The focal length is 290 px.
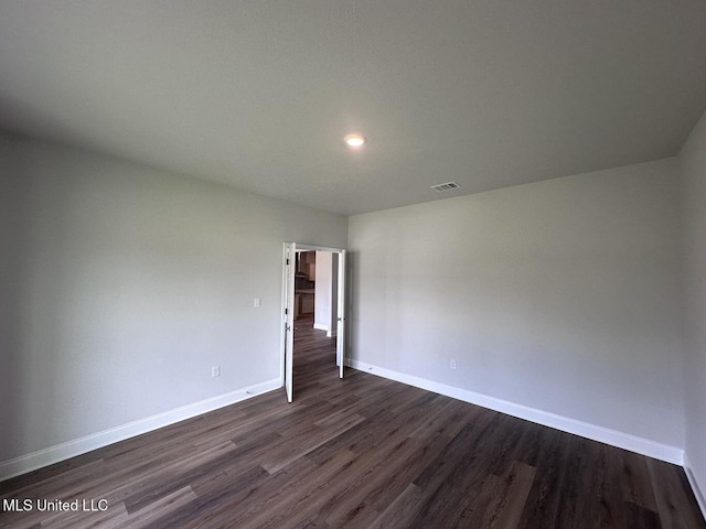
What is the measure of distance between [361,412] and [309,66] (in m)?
3.38

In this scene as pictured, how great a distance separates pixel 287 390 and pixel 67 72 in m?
3.52

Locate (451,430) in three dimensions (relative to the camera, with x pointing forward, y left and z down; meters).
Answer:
(3.04, -1.04, 1.76)

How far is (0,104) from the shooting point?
6.18 ft

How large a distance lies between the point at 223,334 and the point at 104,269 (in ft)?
4.56

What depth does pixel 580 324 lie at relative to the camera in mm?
2986

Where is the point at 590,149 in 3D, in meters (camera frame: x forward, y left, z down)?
(2.45, -2.02, -0.98)

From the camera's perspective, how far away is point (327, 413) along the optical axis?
3.34m

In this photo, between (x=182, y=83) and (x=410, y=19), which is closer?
(x=410, y=19)

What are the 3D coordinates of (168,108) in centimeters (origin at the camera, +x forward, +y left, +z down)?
(194, 125, -105)

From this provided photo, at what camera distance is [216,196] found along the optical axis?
11.5 feet

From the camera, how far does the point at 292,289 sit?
3.96 metres

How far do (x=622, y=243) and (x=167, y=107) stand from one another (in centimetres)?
405

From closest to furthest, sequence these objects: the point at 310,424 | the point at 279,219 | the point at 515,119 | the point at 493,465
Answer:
the point at 515,119
the point at 493,465
the point at 310,424
the point at 279,219

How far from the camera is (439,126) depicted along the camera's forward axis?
2123mm

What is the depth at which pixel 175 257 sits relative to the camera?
3150mm

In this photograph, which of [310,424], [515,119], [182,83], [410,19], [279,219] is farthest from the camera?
[279,219]

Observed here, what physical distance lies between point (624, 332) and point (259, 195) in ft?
14.3

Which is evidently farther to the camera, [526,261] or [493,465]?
[526,261]

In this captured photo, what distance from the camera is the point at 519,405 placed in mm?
3346

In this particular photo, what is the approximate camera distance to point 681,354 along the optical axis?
99.7 inches

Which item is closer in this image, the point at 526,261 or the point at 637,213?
the point at 637,213

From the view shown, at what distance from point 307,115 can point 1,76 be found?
171 centimetres
